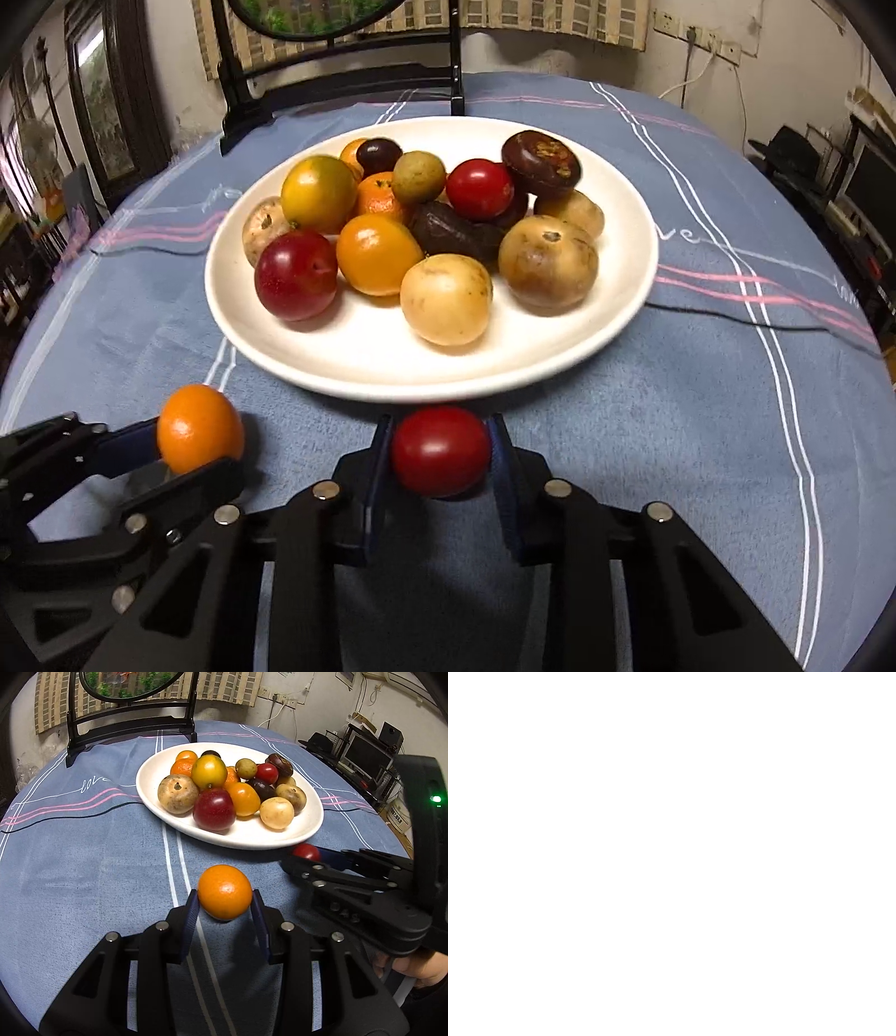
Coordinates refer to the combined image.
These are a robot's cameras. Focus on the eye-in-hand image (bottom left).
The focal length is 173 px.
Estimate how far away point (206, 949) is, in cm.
10.9
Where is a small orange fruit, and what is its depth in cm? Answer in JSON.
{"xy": [224, 892], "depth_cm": 10.2}
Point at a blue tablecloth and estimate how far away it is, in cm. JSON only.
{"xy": [84, 868], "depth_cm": 12.3}
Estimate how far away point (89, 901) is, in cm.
10.7
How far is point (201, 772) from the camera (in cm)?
15.5
